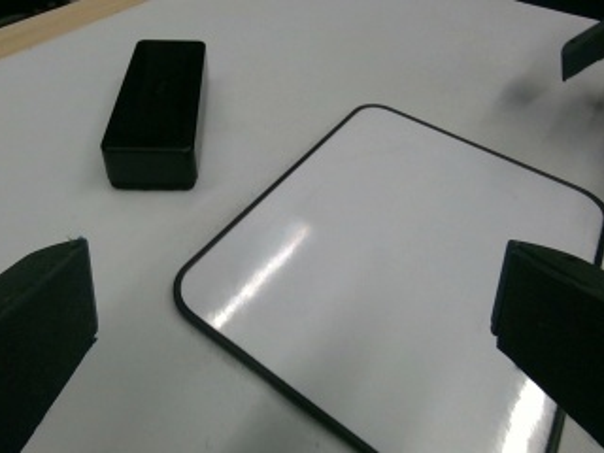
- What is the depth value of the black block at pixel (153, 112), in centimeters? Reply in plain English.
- Roughly 23.5 cm from the viewpoint.
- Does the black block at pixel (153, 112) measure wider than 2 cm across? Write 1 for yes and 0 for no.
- 1
